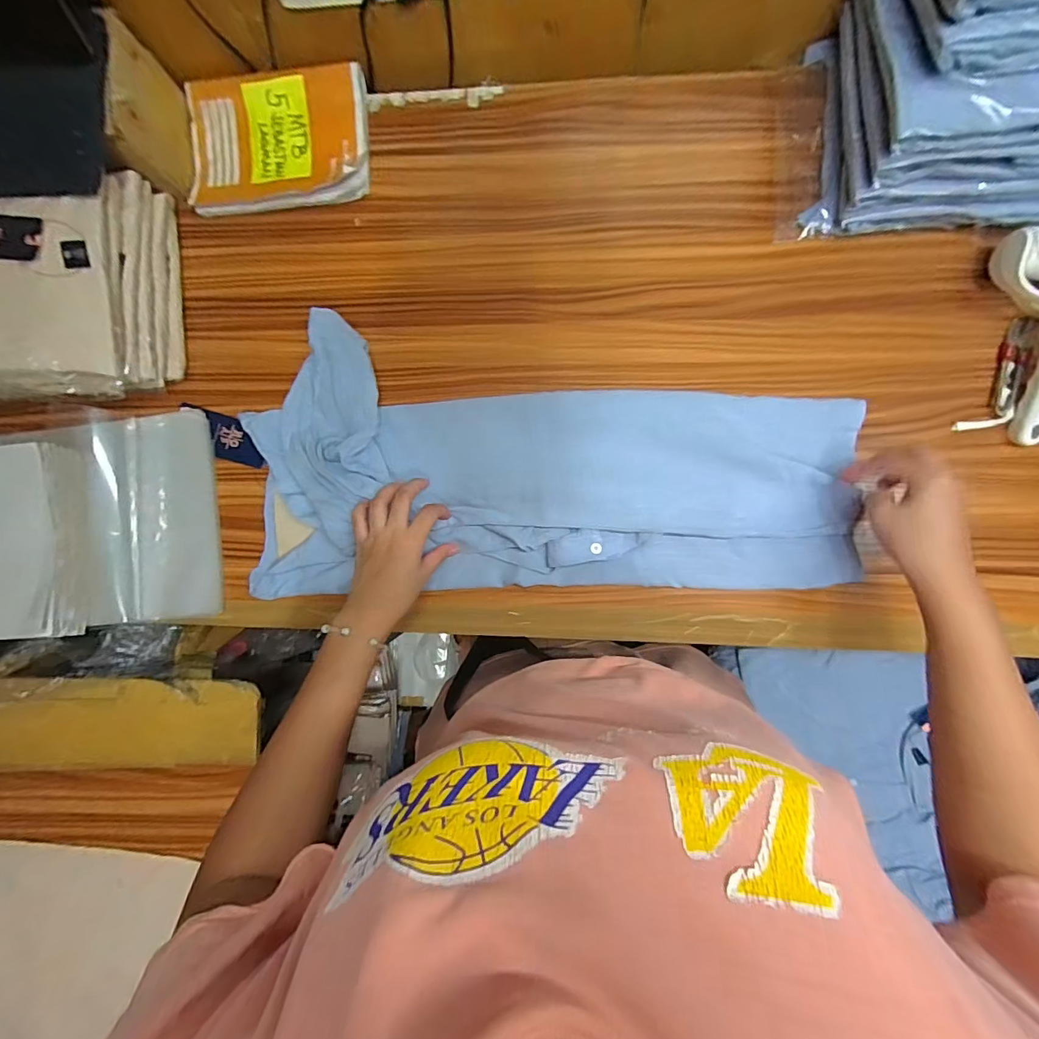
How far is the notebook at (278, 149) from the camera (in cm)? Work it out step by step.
Edges: (192, 139), (368, 139)
Real size ≈ 20.0 cm
Apparent size = 368 - 192 = 176 px
Focal length ≈ 460 px
Depth = focal length · real size / apparent size = 460 · 20.0 / 176 = 52.3 cm
